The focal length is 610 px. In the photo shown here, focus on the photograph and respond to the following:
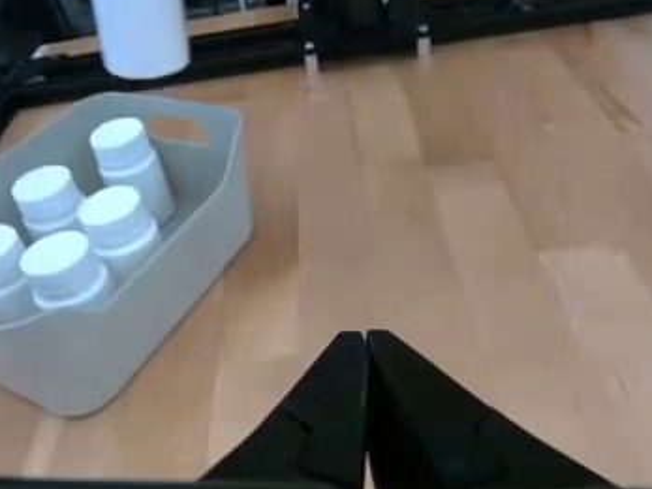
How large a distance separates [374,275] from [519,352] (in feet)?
0.308

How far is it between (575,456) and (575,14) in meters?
0.459

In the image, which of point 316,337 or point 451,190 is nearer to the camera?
point 316,337

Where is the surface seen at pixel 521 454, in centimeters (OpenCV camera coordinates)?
(2.0, 2.2, 6.3)

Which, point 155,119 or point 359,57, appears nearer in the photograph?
point 155,119

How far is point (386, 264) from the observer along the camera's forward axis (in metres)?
0.370

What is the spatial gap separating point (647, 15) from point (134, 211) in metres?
0.516

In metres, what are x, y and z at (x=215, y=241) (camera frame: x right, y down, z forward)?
(-0.067, -0.002, 0.360)

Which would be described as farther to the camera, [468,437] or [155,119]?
[155,119]

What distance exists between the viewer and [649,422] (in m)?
0.274

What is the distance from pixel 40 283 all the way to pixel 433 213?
0.241 meters

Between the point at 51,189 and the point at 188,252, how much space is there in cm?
9.1

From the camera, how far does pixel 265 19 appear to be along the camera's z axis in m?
0.674

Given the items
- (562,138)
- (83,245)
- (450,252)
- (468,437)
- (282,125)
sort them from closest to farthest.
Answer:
(468,437) < (83,245) < (450,252) < (562,138) < (282,125)

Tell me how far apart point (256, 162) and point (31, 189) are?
177mm

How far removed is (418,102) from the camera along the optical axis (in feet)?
1.685

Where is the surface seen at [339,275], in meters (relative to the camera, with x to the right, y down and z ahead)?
(0.007, 0.019, 0.367)

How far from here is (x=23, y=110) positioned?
0.599 m

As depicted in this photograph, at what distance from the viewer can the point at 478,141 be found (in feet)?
1.503

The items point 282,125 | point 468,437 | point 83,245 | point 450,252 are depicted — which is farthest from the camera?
point 282,125

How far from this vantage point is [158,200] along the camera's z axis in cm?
40.5

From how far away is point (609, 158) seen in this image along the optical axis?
1.392 feet

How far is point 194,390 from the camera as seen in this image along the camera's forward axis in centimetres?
31.4
